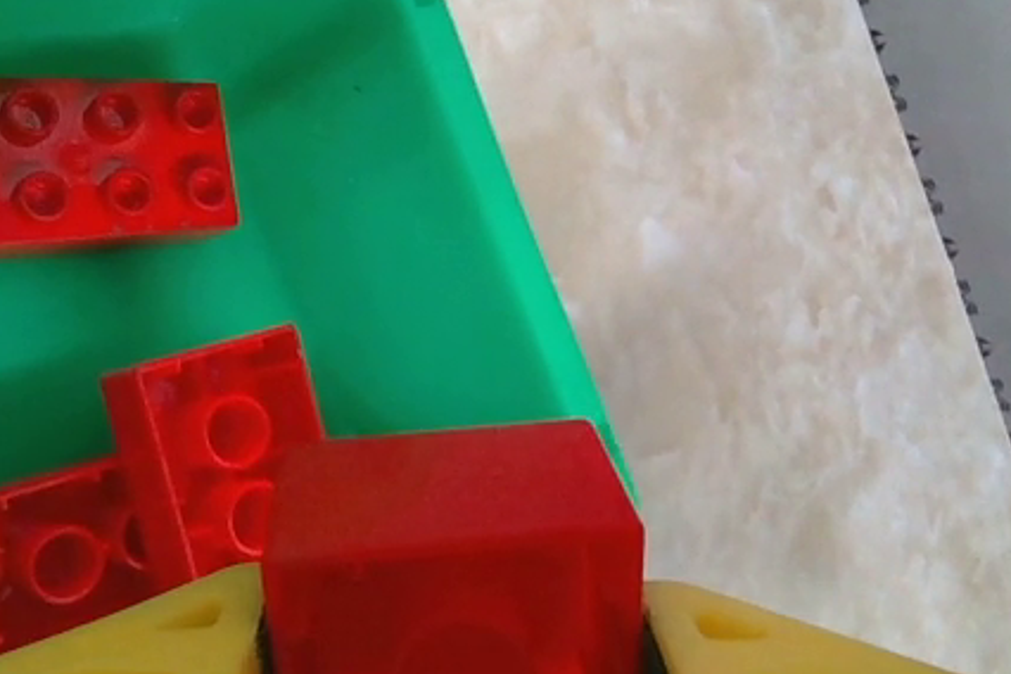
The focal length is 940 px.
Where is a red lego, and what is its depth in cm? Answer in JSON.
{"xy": [454, 632], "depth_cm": 7.9}
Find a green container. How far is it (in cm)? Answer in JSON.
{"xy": [425, 60], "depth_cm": 16.2}
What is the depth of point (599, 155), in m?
0.301
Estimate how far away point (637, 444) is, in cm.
29.3
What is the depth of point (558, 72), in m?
0.295
